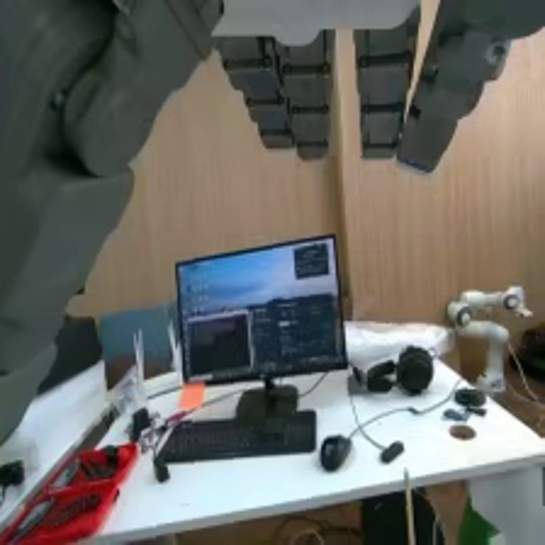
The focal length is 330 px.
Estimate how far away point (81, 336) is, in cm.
123.9
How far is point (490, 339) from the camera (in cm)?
246.1
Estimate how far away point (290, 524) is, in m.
1.86
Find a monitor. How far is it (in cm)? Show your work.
Location: (268, 312)
Endpoints: (181, 323), (339, 308)
Size in the image = √((339 - 181)² + (323 - 308)²) = 159 px
Physical size ≈ 52.7 cm
Distance = focal length × physical size / size in the image = 330 × 52.7 / 159 = 109.4 cm
